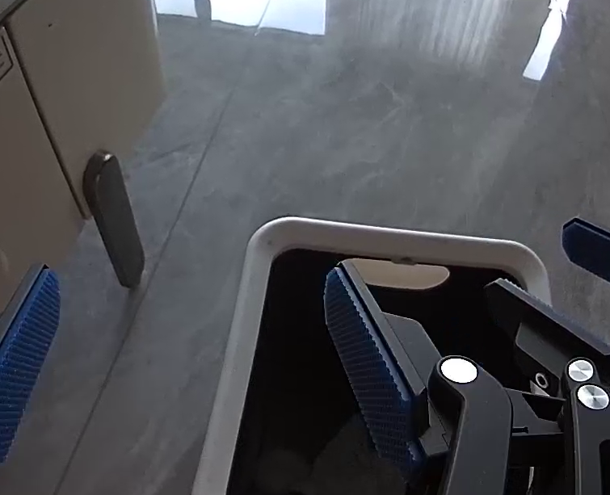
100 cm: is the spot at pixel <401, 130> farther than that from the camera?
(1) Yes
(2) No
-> 2
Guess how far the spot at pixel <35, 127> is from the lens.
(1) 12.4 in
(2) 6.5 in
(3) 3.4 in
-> 1
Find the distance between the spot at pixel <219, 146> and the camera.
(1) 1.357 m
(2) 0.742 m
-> 2
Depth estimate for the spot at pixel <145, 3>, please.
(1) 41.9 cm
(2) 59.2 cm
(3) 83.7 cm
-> 1
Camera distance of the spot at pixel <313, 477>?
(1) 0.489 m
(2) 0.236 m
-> 1
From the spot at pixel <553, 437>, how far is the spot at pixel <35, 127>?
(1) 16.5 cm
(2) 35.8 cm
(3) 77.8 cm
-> 2
